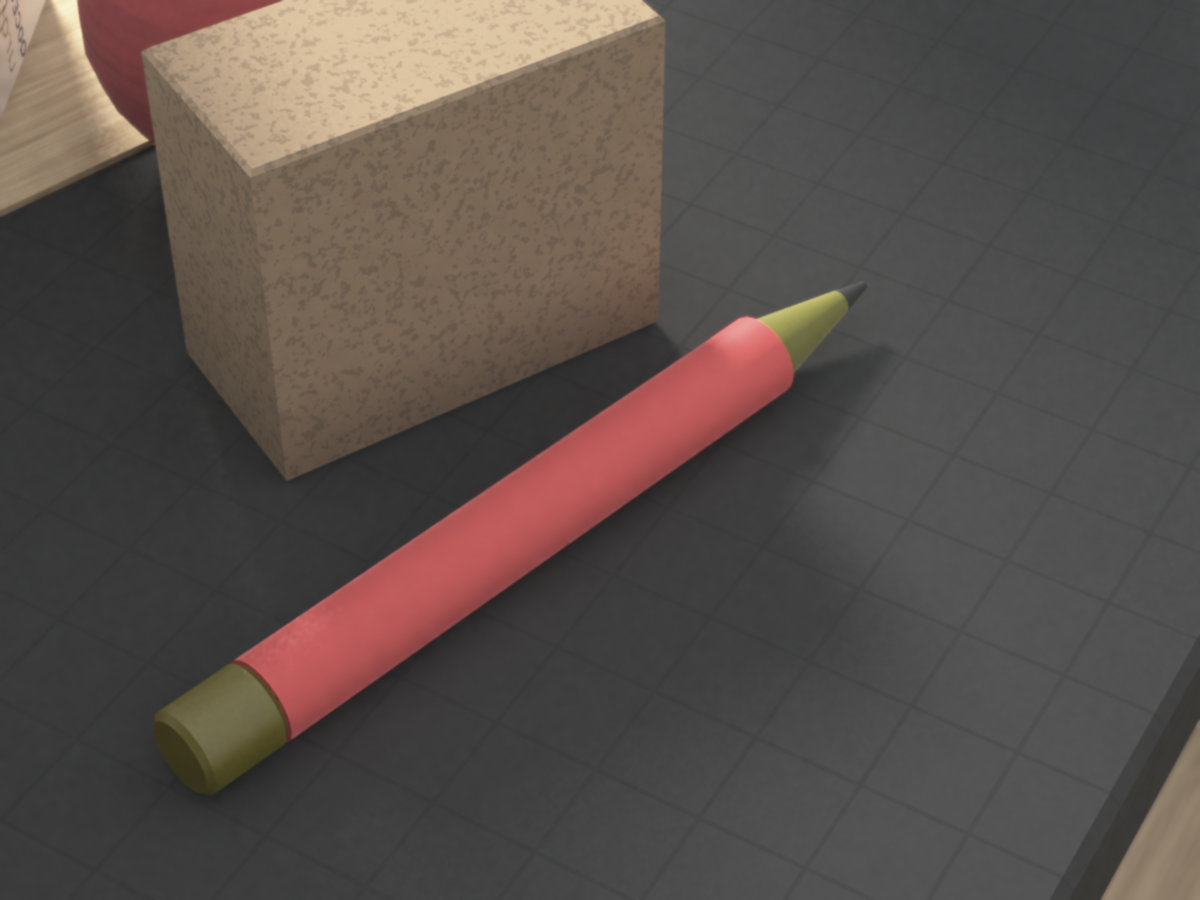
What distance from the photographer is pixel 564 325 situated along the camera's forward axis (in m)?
0.423

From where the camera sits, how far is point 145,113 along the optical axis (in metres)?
0.436

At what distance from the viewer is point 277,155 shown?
1.204 feet

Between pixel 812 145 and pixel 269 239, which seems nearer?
pixel 269 239

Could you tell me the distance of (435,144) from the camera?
0.381 m

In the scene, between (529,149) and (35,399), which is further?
(35,399)

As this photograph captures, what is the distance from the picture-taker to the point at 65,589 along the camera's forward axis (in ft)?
1.288

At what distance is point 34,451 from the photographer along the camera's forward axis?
414mm

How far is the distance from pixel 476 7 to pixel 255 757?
0.120 meters

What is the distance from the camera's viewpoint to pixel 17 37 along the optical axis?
48.1cm

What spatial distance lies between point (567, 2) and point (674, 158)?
7.8 centimetres

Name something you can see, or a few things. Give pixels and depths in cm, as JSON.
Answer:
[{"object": "marker", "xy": [484, 546], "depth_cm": 38.2}]

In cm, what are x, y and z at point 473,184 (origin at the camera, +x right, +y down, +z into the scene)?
(-1.9, -4.1, 39.1)

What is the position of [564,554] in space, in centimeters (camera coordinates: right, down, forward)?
(-0.6, 1.6, 39.8)

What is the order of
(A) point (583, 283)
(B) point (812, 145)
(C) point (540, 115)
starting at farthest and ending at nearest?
(B) point (812, 145), (A) point (583, 283), (C) point (540, 115)

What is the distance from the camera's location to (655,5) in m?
0.502

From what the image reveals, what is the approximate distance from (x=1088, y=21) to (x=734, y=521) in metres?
0.154

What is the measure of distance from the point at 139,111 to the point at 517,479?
102mm
